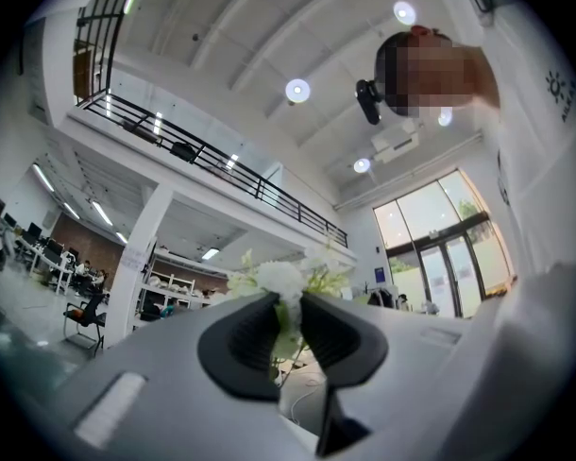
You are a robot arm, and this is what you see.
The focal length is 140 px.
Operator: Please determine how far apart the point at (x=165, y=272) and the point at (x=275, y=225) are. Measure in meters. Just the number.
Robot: 5.59
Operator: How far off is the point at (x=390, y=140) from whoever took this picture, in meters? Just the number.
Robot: 3.17
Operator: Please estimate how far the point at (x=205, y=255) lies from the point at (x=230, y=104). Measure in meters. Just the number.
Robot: 4.47
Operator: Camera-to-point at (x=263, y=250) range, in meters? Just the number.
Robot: 4.23
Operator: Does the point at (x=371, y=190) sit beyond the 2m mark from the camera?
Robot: Yes
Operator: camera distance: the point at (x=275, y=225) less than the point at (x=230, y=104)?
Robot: Yes
